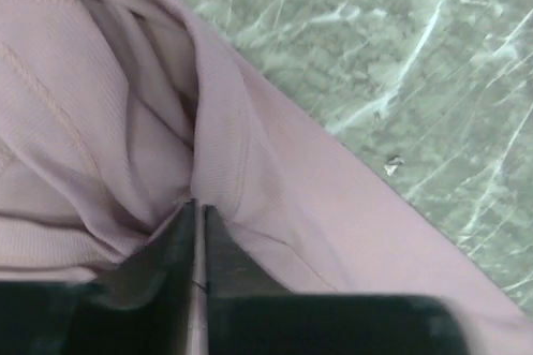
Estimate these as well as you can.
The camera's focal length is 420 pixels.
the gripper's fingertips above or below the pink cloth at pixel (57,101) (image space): below
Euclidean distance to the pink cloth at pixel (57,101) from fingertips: 7 cm
